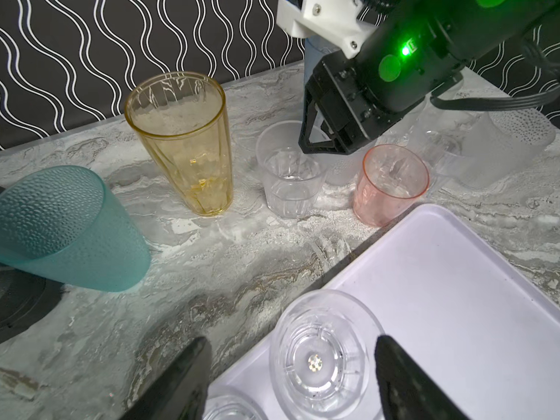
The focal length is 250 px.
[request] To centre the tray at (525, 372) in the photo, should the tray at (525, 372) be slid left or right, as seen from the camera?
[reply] left
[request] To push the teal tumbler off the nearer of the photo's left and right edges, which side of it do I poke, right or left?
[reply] right
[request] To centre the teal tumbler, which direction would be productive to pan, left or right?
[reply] left
